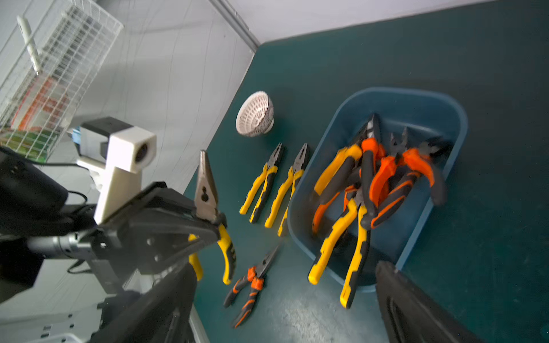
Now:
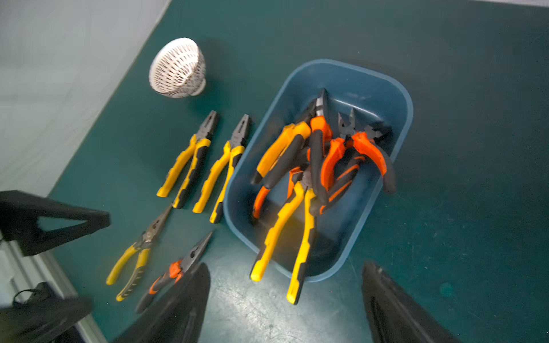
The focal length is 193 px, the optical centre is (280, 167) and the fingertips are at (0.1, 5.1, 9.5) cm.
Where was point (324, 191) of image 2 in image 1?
[373, 205]
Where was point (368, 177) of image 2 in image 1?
[428, 193]
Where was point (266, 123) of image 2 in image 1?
[320, 148]
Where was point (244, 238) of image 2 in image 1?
[304, 247]
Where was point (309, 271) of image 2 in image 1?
[362, 282]
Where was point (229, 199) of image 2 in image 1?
[292, 215]
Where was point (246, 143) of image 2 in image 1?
[305, 167]
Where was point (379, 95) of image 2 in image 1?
[431, 112]
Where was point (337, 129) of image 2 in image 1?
[389, 148]
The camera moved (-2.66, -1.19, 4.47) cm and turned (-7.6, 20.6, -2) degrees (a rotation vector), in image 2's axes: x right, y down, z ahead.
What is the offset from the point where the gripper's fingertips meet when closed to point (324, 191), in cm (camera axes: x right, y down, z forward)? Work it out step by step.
Same point in image 1: (373, 205)
Lens distortion: small
With the camera's turn undone = (373, 205) rotated by (7.6, -20.6, 2) degrees = (296, 178)
Parallax in x = 296 − 324 = -28 px
Pixels from centre = 296 − 280 = 16 px
Depth = (focal length × move right − pixels from centre × move ahead) / parallax = (193 × (-2.66) − 16 × 4.47) / (-28) = (-513.38 − 71.52) / (-28) = -584.9 / (-28) = 20.9 cm
Right of the camera ≈ 4.8 cm
Down from the camera ≈ 2.4 cm
Offset = (right, down, depth) − fingertips = (4.8, 2.4, 20.9) − (0.1, 5.1, 9.5) = (4.7, -2.7, 11.4) cm
Between the fingers? no
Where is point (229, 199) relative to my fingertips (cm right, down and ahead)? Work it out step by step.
Same point in image 1: (292, 215)
Lens distortion: small, but non-square pixels can throw off triangulation
Depth by eye ≈ 25.3 cm
Right of the camera ≈ -6.7 cm
Down from the camera ≈ 4.0 cm
Offset = (right, down, depth) − fingertips = (-6.7, 4.0, 25.3) − (0.1, 5.1, 9.5) = (-6.8, -1.1, 15.8) cm
Between the fingers? no
